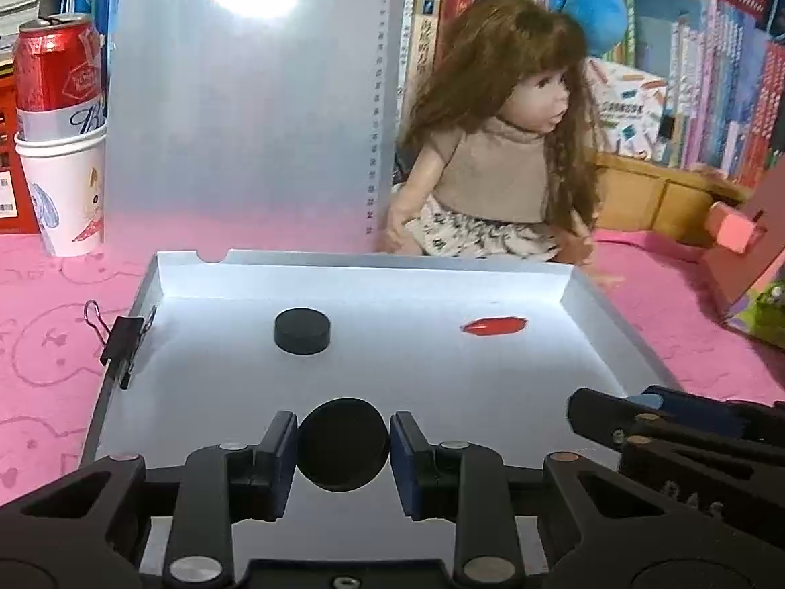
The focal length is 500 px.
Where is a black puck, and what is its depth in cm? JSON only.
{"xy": [302, 330], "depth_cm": 28.1}
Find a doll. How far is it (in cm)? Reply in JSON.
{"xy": [503, 123], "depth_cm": 34.9}
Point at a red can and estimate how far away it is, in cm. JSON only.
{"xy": [56, 51], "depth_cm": 25.6}
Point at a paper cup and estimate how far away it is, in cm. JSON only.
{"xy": [64, 172], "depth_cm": 30.8}
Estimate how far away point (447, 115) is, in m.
0.355
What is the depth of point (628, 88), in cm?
42.0
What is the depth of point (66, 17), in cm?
26.8
